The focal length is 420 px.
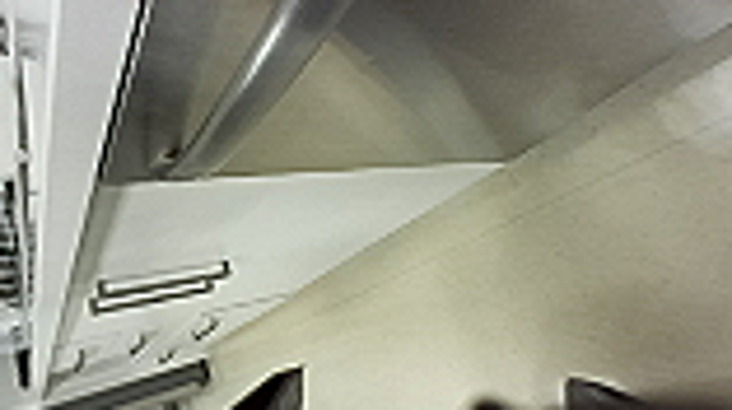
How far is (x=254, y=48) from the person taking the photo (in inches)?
8.96

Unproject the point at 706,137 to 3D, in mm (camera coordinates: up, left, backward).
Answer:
(113, -567, -698)

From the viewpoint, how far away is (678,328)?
74.5cm

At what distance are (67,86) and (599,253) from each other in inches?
34.53

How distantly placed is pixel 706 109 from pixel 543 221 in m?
0.340

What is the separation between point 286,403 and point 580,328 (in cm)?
89.8

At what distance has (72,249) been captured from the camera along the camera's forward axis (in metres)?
0.498

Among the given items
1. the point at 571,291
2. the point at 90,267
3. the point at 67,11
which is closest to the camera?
the point at 67,11

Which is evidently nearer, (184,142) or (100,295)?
(184,142)

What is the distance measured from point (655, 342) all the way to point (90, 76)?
36.56 inches

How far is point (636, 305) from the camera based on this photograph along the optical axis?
78.8 centimetres

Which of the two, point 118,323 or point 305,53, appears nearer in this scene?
point 305,53

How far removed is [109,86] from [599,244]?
852 mm

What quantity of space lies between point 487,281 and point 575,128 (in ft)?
1.329

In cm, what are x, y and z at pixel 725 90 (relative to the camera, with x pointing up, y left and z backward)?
(18.4, -57.7, -67.3)

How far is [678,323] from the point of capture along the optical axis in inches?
29.30

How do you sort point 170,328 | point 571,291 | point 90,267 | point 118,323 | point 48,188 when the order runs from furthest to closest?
point 170,328
point 118,323
point 571,291
point 90,267
point 48,188

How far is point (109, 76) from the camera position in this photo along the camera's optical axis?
259 mm

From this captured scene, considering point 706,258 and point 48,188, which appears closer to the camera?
point 48,188

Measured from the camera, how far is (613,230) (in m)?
0.809

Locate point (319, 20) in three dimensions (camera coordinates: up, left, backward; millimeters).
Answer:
(89, 22, -202)

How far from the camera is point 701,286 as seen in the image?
71.9cm

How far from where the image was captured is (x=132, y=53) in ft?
0.831
